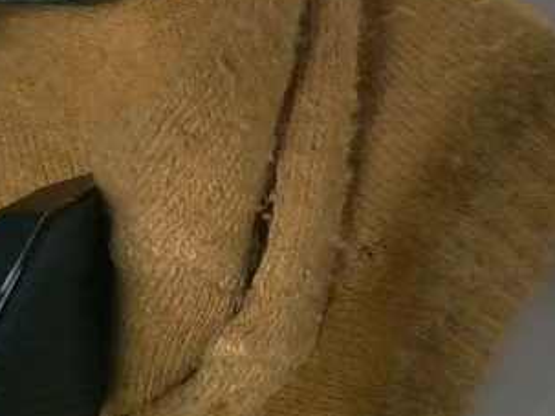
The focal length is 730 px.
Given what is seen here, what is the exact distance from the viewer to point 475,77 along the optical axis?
0.283 feet

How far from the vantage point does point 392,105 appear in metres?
0.087

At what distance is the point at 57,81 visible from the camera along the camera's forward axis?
0.105 m

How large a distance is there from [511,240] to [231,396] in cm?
3.9

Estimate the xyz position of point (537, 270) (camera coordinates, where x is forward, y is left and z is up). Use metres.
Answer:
(0.090, -0.033, -0.008)

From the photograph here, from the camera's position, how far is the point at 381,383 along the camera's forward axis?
9.2 cm

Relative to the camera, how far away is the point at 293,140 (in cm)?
8.3

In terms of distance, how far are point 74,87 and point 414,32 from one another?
4.9cm

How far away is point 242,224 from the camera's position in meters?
0.081

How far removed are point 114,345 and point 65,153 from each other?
32 mm

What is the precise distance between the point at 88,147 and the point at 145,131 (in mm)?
22

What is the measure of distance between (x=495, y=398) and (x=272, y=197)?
0.044 metres

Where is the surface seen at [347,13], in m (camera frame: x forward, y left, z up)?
(0.084, -0.008, 0.023)

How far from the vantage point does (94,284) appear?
82mm

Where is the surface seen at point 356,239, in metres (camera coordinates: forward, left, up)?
(0.089, -0.010, -0.004)

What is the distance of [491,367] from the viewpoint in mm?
92

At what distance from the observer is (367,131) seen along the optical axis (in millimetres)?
87
